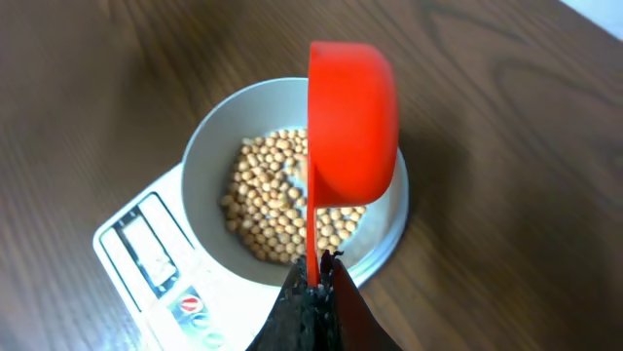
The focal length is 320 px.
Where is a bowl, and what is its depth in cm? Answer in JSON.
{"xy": [265, 108], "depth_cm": 20.4}
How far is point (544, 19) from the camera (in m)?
0.304
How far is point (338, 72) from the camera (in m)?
0.105
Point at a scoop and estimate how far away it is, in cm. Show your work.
Pixel: (351, 91)
Opposite edges: (308, 163), (393, 164)
Size in the image = √((393 - 308)² + (164 - 163)²) = 85 px
Real size ≈ 2.9 cm
Distance = focal length · real size / size in the image = 320 · 2.9 / 85 = 10.9 cm
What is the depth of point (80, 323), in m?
0.229
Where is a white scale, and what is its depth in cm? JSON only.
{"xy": [200, 308], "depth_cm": 21.2}
